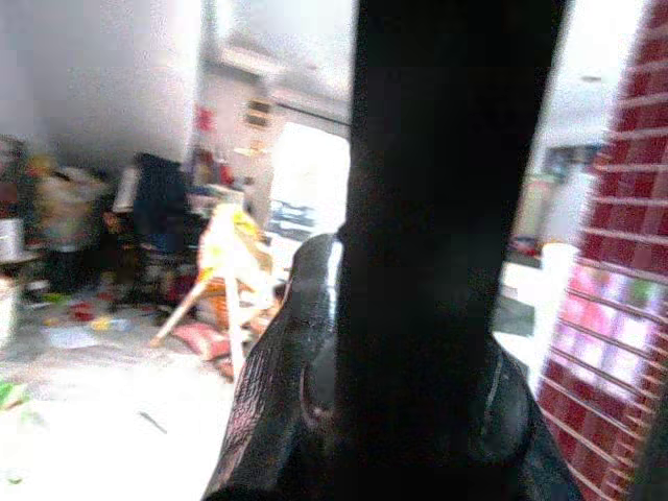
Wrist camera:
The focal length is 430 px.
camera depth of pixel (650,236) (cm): 57
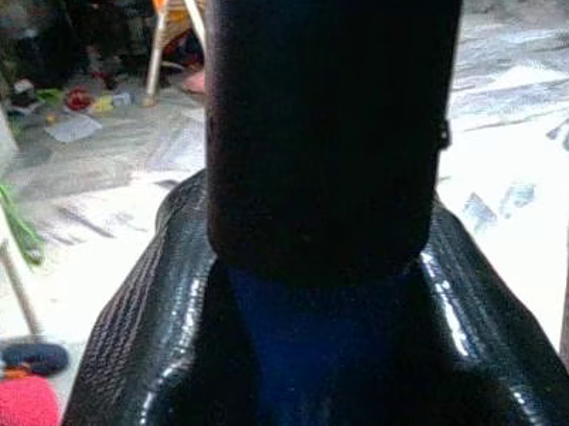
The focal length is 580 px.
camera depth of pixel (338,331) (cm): 6
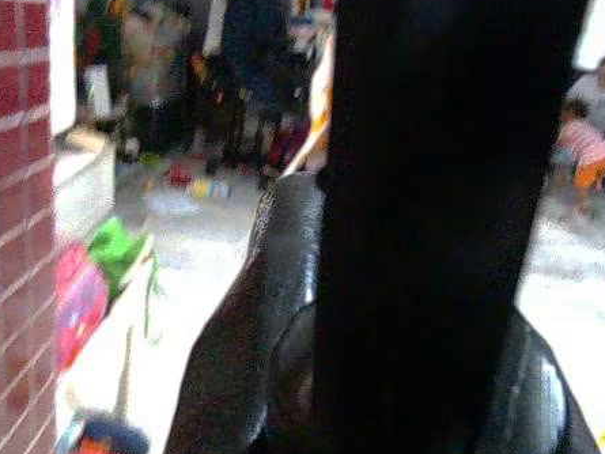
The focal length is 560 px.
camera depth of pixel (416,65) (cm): 5
